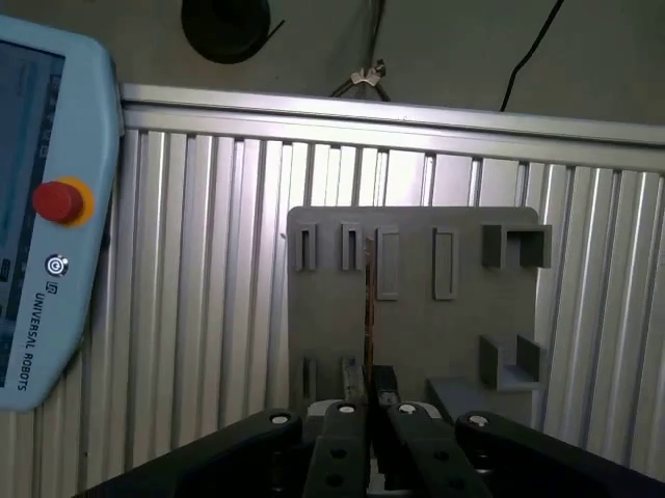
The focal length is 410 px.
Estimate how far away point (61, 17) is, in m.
1.141
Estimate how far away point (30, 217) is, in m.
0.310
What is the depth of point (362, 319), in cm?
34.1
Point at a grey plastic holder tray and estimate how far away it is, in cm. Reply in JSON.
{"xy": [458, 267], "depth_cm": 33.8}
